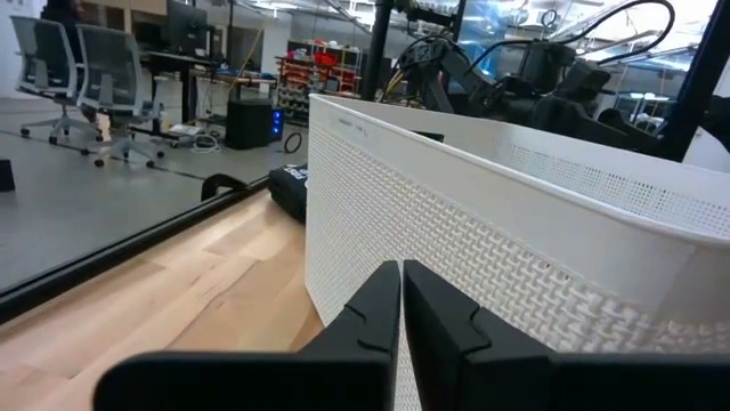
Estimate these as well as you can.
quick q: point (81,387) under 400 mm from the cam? yes
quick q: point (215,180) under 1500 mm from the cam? yes
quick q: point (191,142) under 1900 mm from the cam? no
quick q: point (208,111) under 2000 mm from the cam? no
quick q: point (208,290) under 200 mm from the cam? no
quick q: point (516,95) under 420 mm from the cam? no
